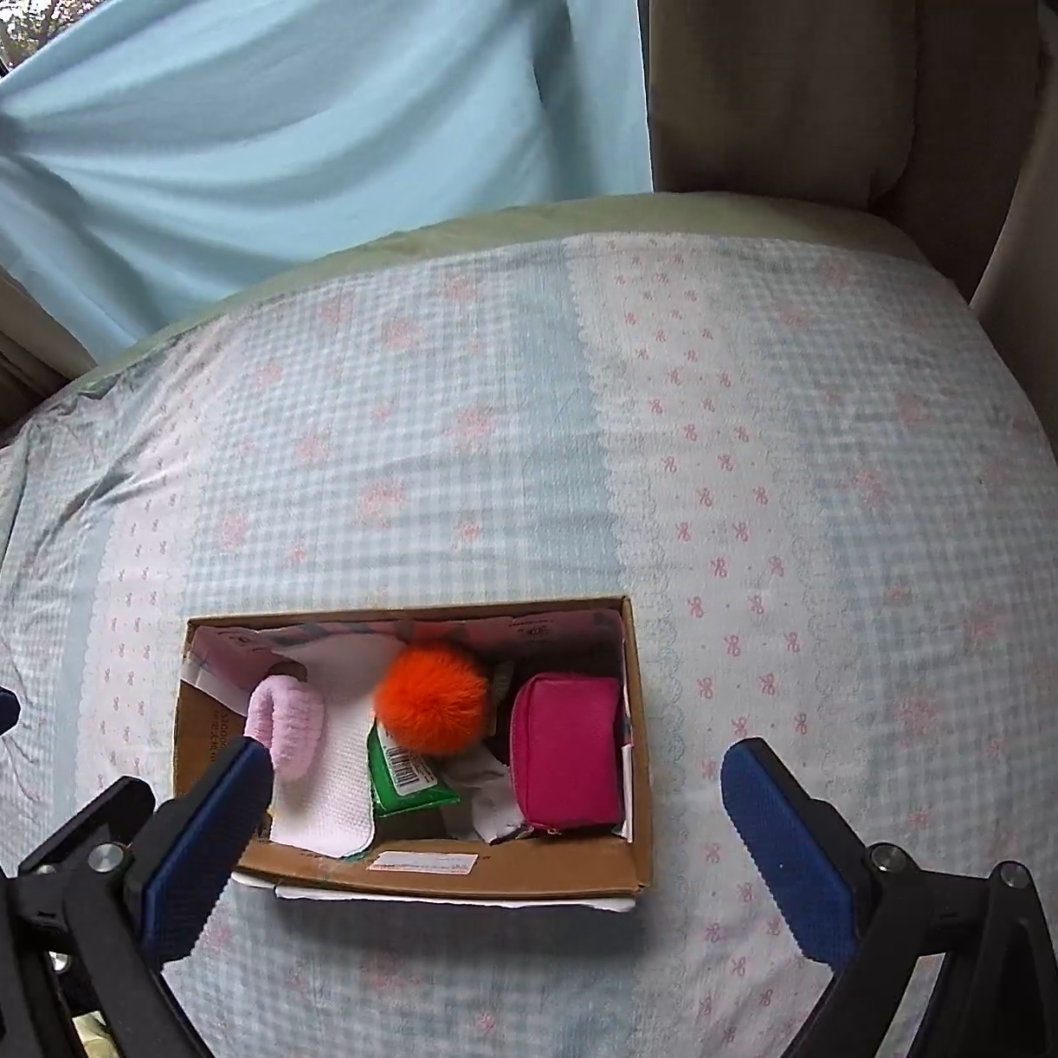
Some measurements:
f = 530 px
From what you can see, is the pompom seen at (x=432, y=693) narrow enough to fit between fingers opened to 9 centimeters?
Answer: Yes
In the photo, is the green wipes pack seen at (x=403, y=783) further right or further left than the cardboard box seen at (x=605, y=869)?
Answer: Left
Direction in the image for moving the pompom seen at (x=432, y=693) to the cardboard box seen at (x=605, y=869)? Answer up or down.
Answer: Down
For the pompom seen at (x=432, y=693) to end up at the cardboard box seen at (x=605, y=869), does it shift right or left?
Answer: Right
